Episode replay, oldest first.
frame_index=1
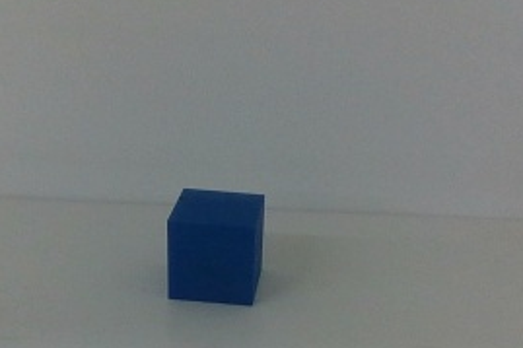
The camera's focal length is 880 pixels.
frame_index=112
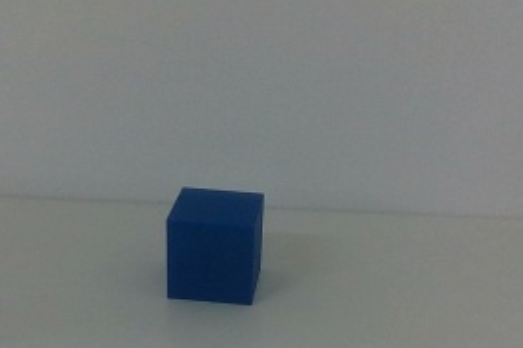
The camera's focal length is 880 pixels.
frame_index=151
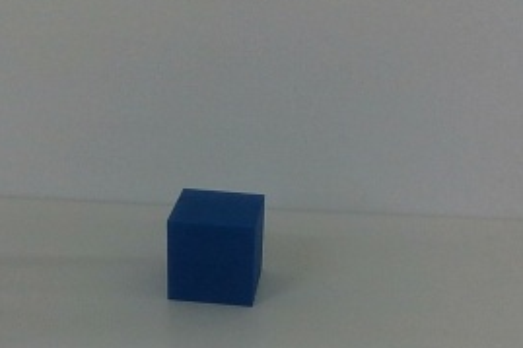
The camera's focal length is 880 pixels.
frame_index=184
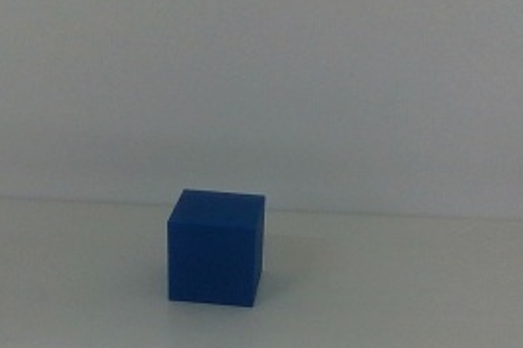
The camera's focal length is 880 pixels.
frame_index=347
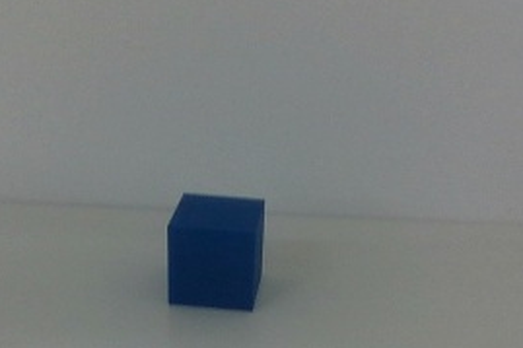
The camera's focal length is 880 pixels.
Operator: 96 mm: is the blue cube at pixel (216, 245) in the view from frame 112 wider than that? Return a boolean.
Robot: False
